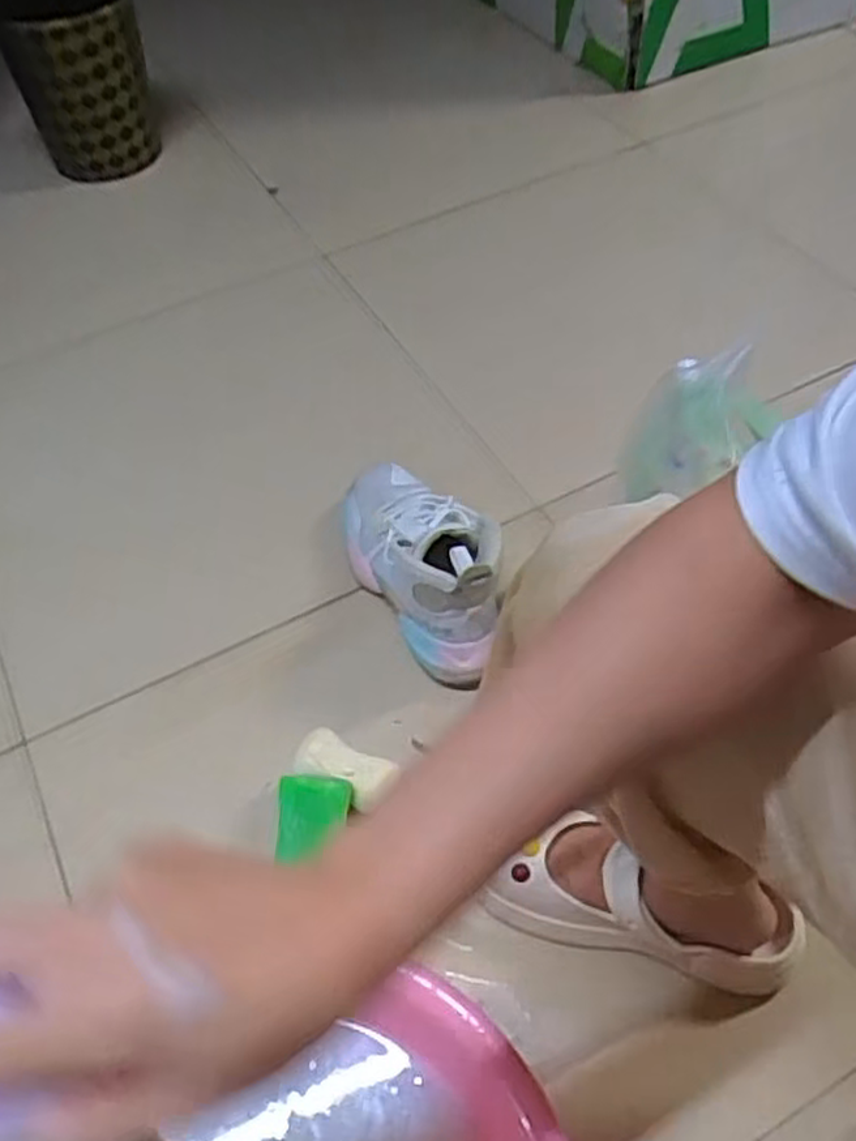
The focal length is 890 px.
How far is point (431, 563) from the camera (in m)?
0.871
